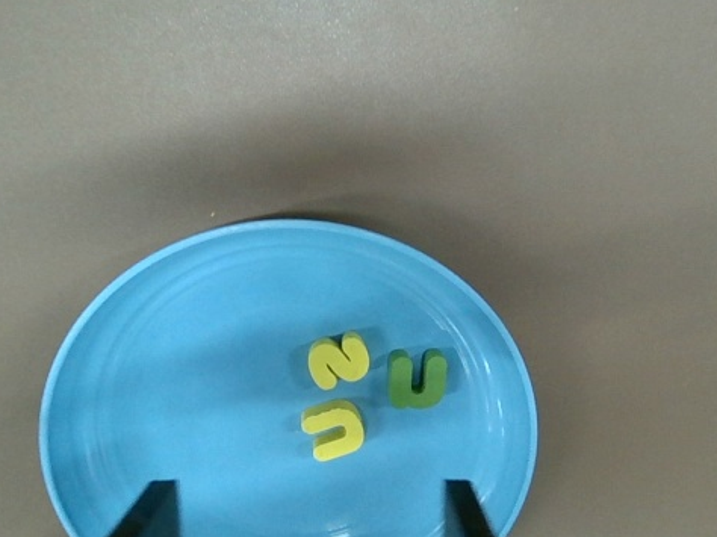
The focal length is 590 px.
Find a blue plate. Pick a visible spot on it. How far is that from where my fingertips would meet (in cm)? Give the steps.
Where the fingertips would meet: pixel (311, 503), depth ≈ 16.4 cm
Blue plate: pixel (180, 380), depth ≈ 24.2 cm
Forward = object depth - fingertip depth = 24.2 - 16.4 = 7.8 cm
Right of the fingertips ≈ -5.9 cm
Down from the fingertips ≈ -2.2 cm
Straight-line distance = sqrt(forward^2 + right^2 + down^2) = sqrt(7.8^2 + (-5.9)^2 + (-2.2)^2) = 10.0 cm
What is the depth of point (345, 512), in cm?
26.5
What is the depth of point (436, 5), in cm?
20.8
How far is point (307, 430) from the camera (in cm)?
24.4
